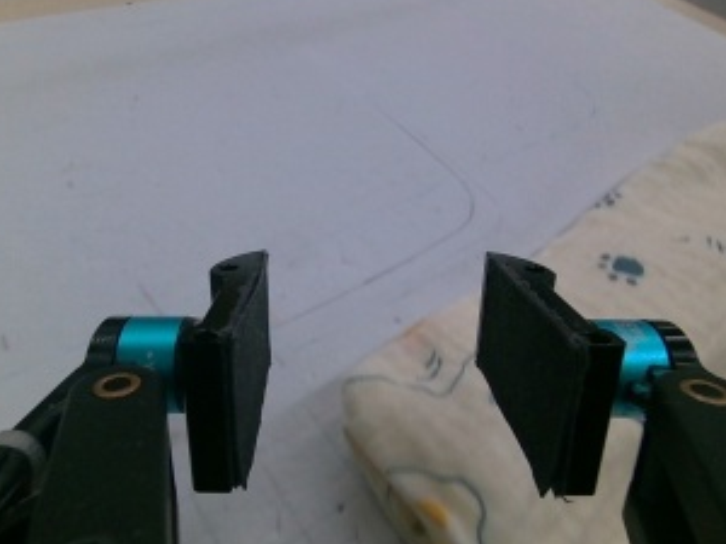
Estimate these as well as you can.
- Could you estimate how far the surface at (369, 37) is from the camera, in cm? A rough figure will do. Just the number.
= 32
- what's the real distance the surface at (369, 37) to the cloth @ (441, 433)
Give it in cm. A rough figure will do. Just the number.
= 26
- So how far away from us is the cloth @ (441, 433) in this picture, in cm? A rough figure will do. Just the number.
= 12
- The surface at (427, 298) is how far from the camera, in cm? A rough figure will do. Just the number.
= 19
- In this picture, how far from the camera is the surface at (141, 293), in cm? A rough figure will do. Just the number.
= 17
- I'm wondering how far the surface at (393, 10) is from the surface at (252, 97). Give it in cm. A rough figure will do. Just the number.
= 15
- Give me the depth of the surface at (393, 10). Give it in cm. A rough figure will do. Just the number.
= 35
